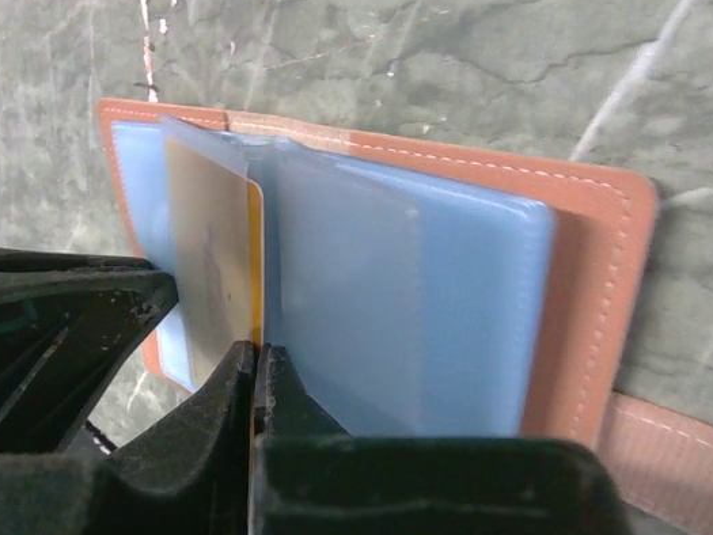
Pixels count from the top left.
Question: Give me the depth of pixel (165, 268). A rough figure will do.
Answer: 18 centimeters.

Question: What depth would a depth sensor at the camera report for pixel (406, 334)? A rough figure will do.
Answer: 13 centimeters.

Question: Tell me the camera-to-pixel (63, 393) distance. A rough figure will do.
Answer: 16 centimeters.

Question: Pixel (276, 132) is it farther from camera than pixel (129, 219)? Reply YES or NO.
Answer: NO.

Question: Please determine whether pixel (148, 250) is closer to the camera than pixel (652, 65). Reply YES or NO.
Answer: NO.

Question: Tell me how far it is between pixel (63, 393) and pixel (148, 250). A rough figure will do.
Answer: 5 centimeters.

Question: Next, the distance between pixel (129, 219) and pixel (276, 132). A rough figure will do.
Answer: 7 centimeters.

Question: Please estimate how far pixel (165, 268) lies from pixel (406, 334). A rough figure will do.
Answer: 9 centimeters.

